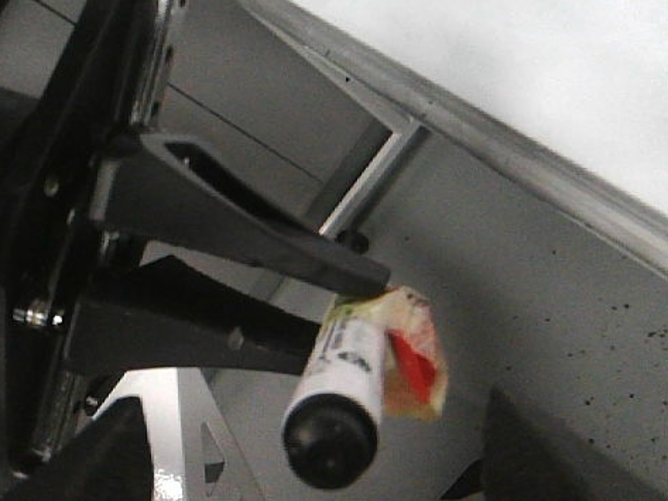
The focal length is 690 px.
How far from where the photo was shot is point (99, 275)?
191 millimetres

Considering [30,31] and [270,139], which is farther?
[270,139]

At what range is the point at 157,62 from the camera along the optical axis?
174 millimetres

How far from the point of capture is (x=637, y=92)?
8.74 inches

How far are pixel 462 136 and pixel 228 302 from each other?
14.7cm

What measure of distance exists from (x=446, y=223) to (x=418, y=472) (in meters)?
0.495

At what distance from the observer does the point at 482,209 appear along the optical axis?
51.27 inches

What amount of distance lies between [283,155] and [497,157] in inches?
40.49

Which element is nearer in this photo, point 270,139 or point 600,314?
point 600,314

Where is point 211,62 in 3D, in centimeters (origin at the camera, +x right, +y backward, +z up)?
(-19.8, -111.3, 30.2)

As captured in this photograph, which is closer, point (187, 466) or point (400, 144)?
point (187, 466)

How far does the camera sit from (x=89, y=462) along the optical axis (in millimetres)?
87

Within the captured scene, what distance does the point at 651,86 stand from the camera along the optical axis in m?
0.217

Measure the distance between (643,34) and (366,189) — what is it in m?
1.227

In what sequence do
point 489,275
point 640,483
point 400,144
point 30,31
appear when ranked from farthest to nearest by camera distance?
1. point 400,144
2. point 489,275
3. point 30,31
4. point 640,483

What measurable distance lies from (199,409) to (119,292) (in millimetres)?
362

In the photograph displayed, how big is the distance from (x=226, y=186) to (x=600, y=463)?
0.382ft

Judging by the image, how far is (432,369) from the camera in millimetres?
166

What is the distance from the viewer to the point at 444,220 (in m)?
1.348

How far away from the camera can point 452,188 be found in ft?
4.443

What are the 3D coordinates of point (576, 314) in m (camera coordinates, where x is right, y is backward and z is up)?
(0.394, -1.138, -0.103)

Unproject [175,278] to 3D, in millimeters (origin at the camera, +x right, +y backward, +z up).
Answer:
(-48, -210, -9)

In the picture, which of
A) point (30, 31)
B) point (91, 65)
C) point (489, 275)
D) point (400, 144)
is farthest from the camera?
point (400, 144)
